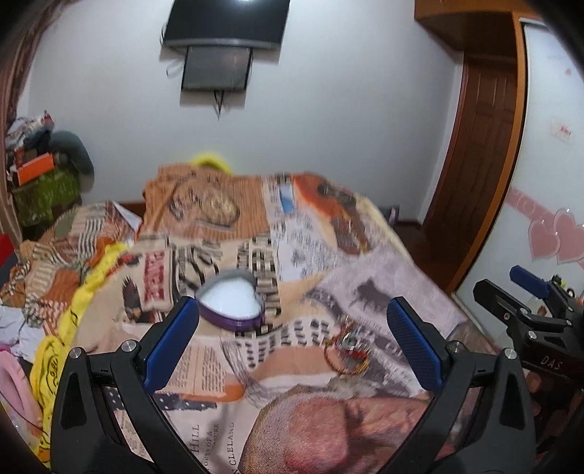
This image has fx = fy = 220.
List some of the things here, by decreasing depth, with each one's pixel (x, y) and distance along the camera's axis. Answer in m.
- yellow fabric strip: [210, 159], 1.326 m
- purple heart-shaped box: [227, 322], 0.276 m
- beaded bracelet: [357, 349], 0.243 m
- patterned blanket: [269, 399], 0.171 m

